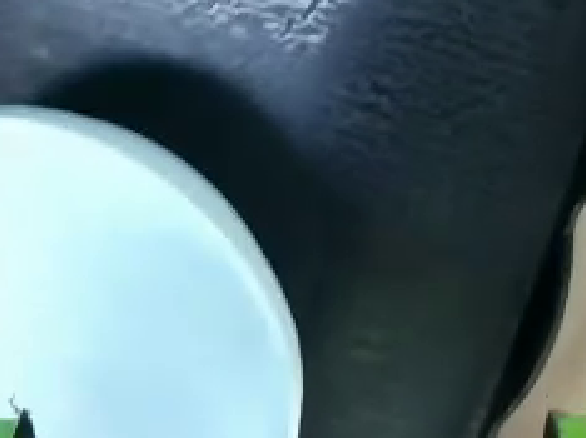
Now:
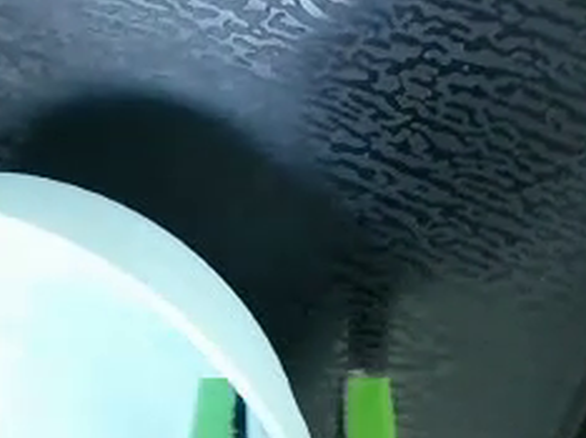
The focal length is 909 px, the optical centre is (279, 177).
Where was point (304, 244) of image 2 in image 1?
[281, 172]
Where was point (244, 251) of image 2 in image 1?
[234, 181]
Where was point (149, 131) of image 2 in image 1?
[154, 87]
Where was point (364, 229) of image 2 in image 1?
[328, 156]
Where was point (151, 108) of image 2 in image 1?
[155, 69]
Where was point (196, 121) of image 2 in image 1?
[191, 77]
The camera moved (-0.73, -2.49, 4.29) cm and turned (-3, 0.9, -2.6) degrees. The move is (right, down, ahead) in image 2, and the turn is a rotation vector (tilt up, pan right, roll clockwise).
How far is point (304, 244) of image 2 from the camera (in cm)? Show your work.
In image 1: (281, 172)
Lens distortion: small
Without the rotation = (281, 172) rotated by (3, -0.9, 2.6) degrees = (268, 124)
Shift in y = 124 - 244 = -120 px
Pixels from centre = 124 - 177 = -53 px
Depth = (focal length * move down - pixels from centre * move ahead) / shift = (909 * (-2.49) - (-53) * 4.29) / (-120) = (-2263.41 - (-227.37)) / (-120) = -2036.04 / (-120) = 17.0 cm
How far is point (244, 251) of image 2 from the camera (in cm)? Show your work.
In image 1: (234, 181)
Lens distortion: small
Without the rotation = (234, 181) rotated by (3, -0.9, 2.6) degrees = (221, 131)
Shift in y = 131 - 251 = -120 px
Pixels from centre = 131 - 177 = -46 px
Depth = (focal length * move down - pixels from centre * move ahead) / shift = (909 * (-2.49) - (-46) * 4.29) / (-120) = (-2263.41 - (-197.34)) / (-120) = -2066.07 / (-120) = 17.2 cm
